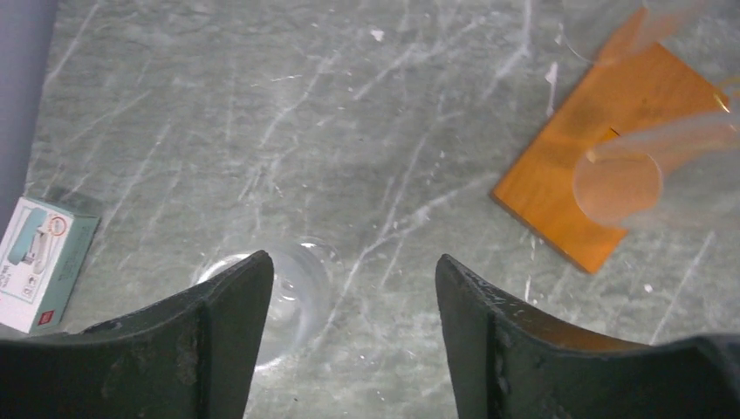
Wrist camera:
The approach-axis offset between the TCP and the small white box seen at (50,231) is 11.3 cm.
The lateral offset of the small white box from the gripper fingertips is 28.0 cm left.
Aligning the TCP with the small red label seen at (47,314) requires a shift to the left.
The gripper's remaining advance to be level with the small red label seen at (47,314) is 5.9 cm.
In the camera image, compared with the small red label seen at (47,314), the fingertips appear higher.
